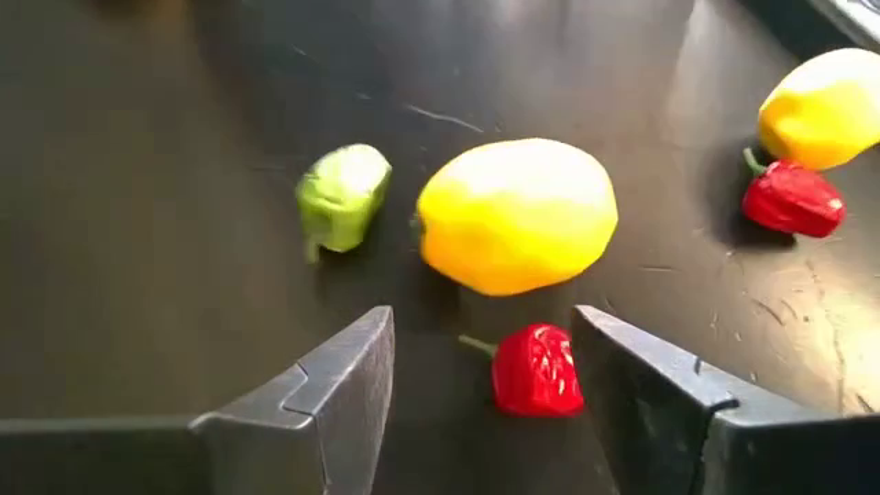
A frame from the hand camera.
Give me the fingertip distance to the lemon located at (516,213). The gap between the jaw tips and the lemon located at (516,213) is about 3.4 centimetres.
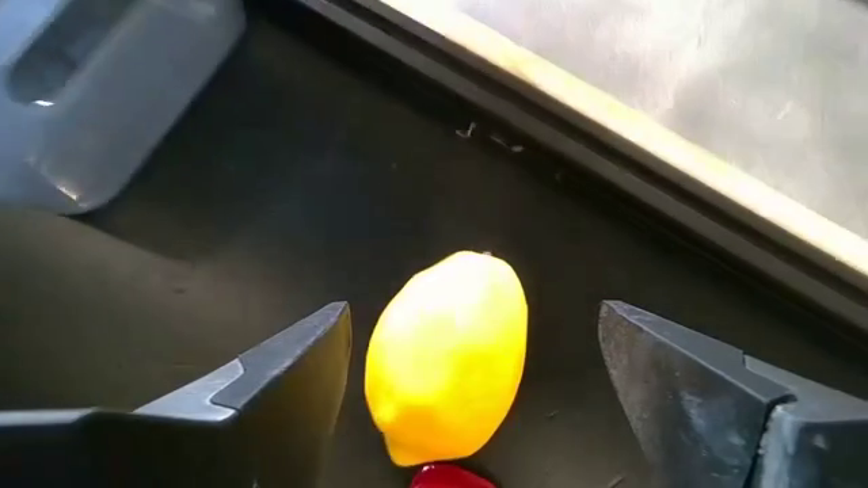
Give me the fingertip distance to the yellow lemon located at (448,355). The gap between the jaw tips and the yellow lemon located at (448,355) is about 1.9 centimetres.
